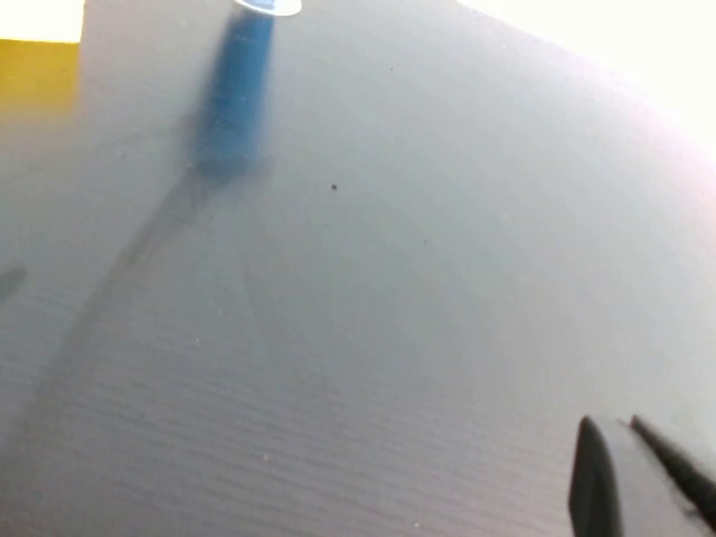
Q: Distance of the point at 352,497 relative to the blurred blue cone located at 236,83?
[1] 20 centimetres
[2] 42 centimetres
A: 1
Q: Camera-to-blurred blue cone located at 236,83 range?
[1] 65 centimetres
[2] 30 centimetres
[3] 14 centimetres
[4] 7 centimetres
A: 2
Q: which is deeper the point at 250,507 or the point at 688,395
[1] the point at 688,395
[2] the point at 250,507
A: 1
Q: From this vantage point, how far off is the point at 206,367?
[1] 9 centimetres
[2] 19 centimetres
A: 2
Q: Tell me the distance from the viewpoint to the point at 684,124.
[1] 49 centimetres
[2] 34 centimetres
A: 1
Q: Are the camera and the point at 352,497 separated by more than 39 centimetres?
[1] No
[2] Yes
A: 1
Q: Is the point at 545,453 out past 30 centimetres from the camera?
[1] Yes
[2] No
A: 2
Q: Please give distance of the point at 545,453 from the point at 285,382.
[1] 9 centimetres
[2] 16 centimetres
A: 1
